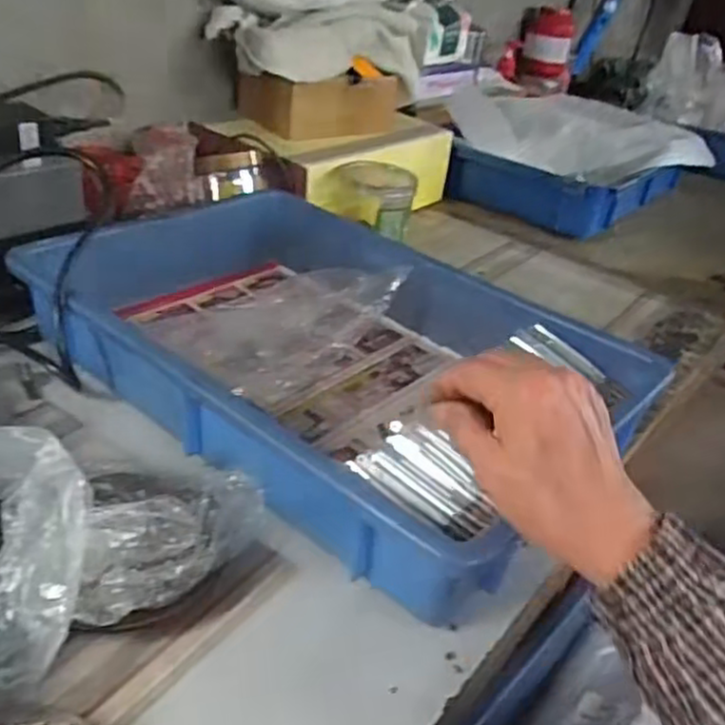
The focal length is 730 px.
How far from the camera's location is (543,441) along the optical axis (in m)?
0.315

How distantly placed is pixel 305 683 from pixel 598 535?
176mm

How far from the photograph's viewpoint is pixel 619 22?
1.770m

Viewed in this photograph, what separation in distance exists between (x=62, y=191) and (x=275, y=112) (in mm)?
271

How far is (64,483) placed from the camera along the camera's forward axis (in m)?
0.384

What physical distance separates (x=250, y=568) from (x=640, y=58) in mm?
1688

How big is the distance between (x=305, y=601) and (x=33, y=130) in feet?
1.602

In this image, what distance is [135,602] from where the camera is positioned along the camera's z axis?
15.02 inches

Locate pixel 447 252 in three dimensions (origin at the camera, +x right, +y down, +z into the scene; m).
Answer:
(0.120, -0.154, 1.023)

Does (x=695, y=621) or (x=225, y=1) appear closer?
(x=695, y=621)

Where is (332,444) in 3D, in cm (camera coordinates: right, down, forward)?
(-2.2, 6.0, 53.0)

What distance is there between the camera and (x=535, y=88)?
145.0 cm

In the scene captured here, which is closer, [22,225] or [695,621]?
[695,621]

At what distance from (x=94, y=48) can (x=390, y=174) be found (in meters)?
0.332

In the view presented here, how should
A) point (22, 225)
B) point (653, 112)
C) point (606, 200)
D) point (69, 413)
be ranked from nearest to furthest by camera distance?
point (69, 413), point (22, 225), point (606, 200), point (653, 112)

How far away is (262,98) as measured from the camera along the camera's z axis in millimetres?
841

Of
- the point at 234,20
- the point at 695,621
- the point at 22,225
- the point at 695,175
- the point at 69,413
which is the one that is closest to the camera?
the point at 695,621

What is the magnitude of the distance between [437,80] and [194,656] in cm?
90.1

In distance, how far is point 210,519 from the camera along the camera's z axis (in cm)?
43.3

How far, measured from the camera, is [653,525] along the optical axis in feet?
1.006

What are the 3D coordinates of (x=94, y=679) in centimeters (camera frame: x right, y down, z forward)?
(-13.1, 15.5, 35.6)

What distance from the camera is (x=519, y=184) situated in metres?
0.952

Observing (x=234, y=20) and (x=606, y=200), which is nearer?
(x=234, y=20)
